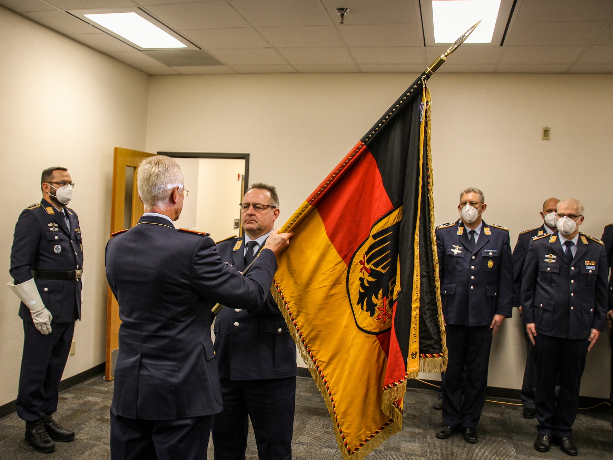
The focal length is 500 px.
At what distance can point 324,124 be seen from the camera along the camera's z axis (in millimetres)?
4931

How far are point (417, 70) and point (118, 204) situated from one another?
301 cm

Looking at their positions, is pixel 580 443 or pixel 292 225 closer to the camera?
pixel 292 225

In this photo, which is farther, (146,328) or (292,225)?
(292,225)

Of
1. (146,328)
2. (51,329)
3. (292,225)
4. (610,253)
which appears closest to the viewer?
(146,328)

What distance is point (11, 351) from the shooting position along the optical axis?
3.59 metres

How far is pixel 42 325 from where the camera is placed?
10.1ft

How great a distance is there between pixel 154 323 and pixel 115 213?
125 inches

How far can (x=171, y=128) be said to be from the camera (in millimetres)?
5252

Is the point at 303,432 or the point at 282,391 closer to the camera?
the point at 282,391

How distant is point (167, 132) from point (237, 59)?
120cm

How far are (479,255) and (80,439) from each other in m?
3.00

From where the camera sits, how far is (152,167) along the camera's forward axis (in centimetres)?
169

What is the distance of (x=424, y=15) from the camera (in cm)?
338

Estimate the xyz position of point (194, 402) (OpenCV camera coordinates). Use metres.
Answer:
(-0.37, 0.56, 1.64)

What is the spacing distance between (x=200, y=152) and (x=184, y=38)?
137 cm

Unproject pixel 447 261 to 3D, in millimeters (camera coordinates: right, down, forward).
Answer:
(1040, 230, 3748)

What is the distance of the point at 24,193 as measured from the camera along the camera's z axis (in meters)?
3.64

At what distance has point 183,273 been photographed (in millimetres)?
1610

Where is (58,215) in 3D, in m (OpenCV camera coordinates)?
(-1.63, -0.10, 3.28)

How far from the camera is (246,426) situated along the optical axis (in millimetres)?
2145

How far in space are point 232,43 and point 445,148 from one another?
213 cm

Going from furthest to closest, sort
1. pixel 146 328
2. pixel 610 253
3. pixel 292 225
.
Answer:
pixel 610 253 → pixel 292 225 → pixel 146 328
